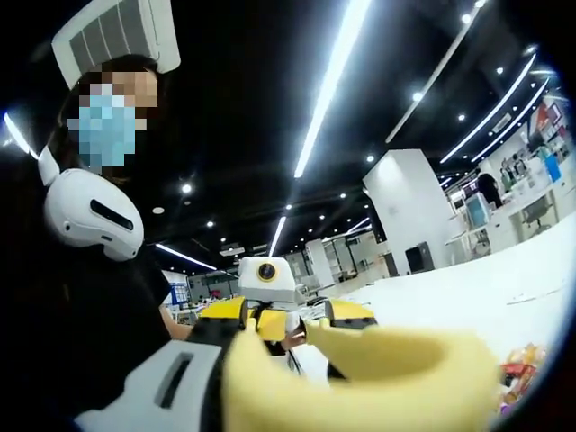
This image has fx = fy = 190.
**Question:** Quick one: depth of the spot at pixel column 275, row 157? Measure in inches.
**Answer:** 105.7 in

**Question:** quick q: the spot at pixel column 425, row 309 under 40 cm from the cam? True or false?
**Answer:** false

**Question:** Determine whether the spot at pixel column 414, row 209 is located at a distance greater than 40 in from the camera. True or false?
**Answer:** true

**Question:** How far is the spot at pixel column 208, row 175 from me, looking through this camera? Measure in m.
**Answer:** 2.639 m

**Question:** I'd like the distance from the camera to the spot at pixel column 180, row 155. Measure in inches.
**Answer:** 84.0 in

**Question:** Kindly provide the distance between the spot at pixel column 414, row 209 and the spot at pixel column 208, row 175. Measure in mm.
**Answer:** 3269 mm

